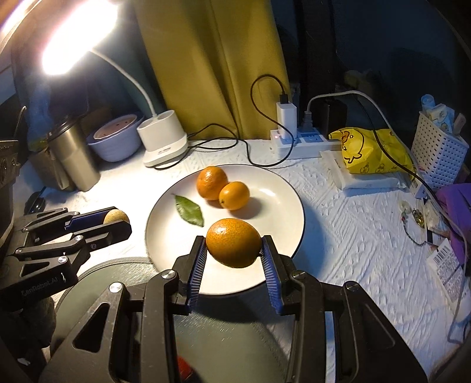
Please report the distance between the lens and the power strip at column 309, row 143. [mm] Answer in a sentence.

From the viewpoint of this photo, the power strip at column 309, row 143 is 279 mm away.

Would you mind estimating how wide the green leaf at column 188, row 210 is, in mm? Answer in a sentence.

Side to side, the width of the green leaf at column 188, row 210 is about 27 mm.

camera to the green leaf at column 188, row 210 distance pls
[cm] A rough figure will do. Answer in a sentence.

Seen from the camera, the green leaf at column 188, row 210 lies at a depth of 23 cm.

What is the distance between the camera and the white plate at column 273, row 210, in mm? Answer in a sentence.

The camera is separated from the white plate at column 273, row 210 by 208 mm.

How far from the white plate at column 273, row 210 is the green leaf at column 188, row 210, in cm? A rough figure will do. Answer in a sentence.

The estimated distance from the white plate at column 273, row 210 to the green leaf at column 188, row 210 is 11 cm.

